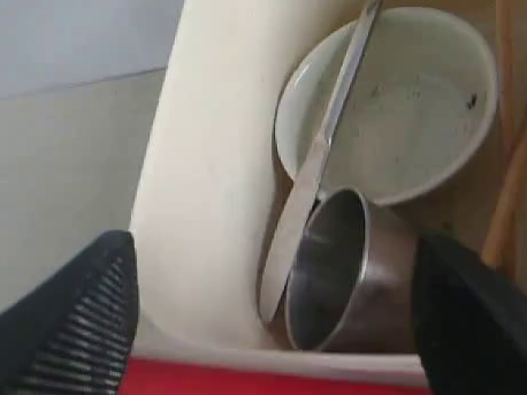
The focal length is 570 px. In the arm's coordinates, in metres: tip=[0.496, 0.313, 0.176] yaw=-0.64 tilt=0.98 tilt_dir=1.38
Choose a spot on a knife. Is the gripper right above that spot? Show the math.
Knife: at (321, 160)
Going straight down, the gripper lands at: (491, 355)
Offset right in the picture ≈ -0.073 m
Offset up in the picture ≈ 0.105 m
Picture right, in the arm's axes = (cos(yaw), sin(yaw)) = (cos(-0.64), sin(-0.64)) = (0.802, -0.597)
Picture up, in the arm's axes = (-sin(yaw), cos(yaw)) = (0.597, 0.802)
Move = offset right * picture right + offset up * picture up = -0.073 * (0.802, -0.597) + 0.105 * (0.597, 0.802) = (0.004, 0.128) m
New position = tip + move = (0.496, 0.313) + (0.004, 0.128) = (0.500, 0.441) m
Length of the move = sqrt(0.004^2 + 0.128^2) = 0.128 m
Lined up (within 0.02 m)? 0.128 >= 0.02, so no
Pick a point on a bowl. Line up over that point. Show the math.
Bowl: at (390, 107)
Going straight down, the gripper lands at: (491, 355)
Offset right in the picture ≈ -0.038 m
Offset up in the picture ≈ 0.145 m
Picture right, in the arm's axes = (cos(yaw), sin(yaw)) = (cos(-0.64), sin(-0.64)) = (0.802, -0.597)
Picture up, in the arm's axes = (-sin(yaw), cos(yaw)) = (0.597, 0.802)
Move = offset right * picture right + offset up * picture up = -0.038 * (0.802, -0.597) + 0.145 * (0.597, 0.802) = (0.056, 0.139) m
New position = tip + move = (0.496, 0.313) + (0.056, 0.139) = (0.552, 0.452) m
Length of the move = sqrt(0.056^2 + 0.139^2) = 0.150 m
Lined up already (within 0.02 m)? 0.150 >= 0.02, so no
